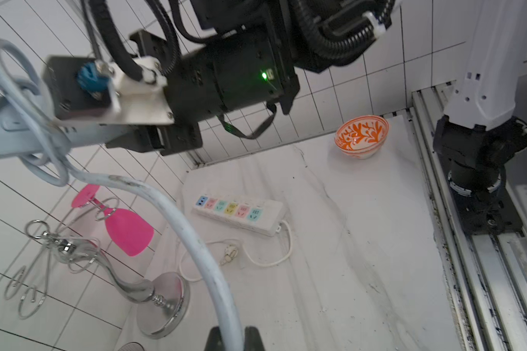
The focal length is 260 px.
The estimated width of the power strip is 8.2 cm.
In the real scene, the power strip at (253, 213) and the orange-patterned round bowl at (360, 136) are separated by 31.1 cm, point to point.
